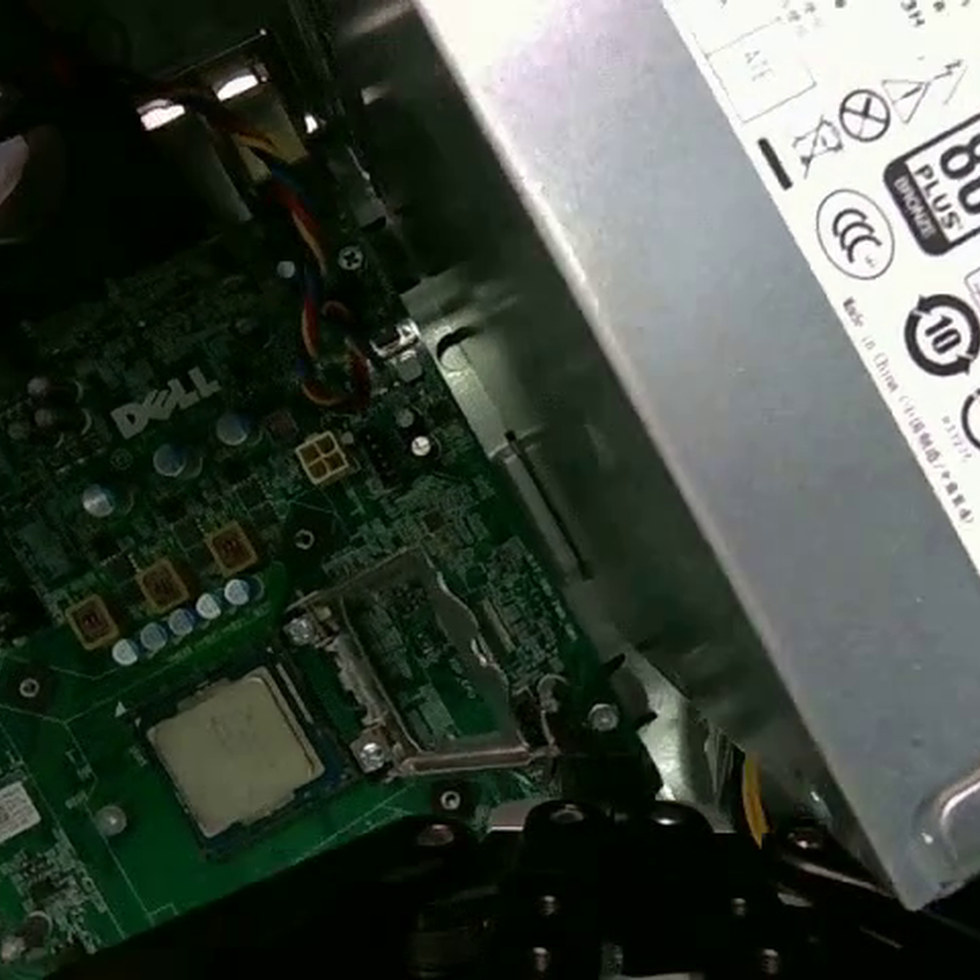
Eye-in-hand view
Would it be a mistake to say the cpu at [233, 750] is farther from the camera than the grey power supply at [831, 407]?
1) no 2) yes
1) no
If a zoomed-in crop is centered on the cpu at [233, 750] and I want it on the grey power supply at [831, 407] instead, which way do I slide the crop, right or left?
1) left 2) right
2) right
If the picture were rotated 90 degrees to the left, would the grey power supply at [831, 407] sit above or below the cpu at [233, 750]?
1) below 2) above
2) above
